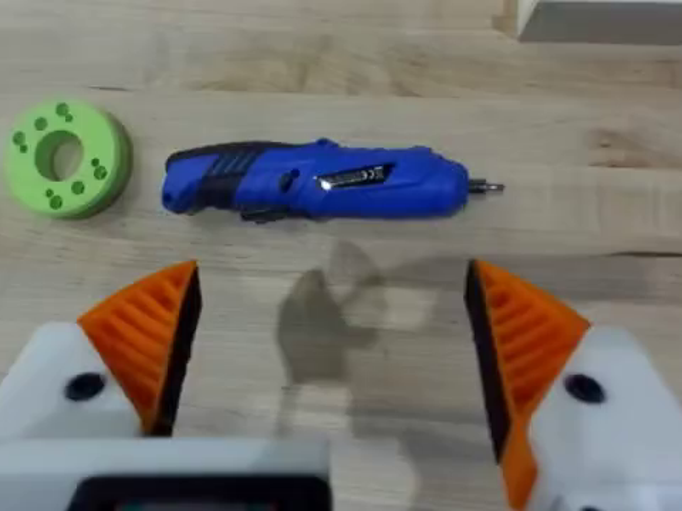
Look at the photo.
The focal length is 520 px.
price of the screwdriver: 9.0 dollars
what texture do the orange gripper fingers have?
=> the orange fingers have a row of ridges across them.
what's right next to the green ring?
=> a blue electric screwdriver is next to the green ring.
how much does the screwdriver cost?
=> the screwdriver costs 9.0 dollars.
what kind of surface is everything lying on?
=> a light wooden tabletop
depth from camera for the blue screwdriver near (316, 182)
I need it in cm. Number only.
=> 33.0
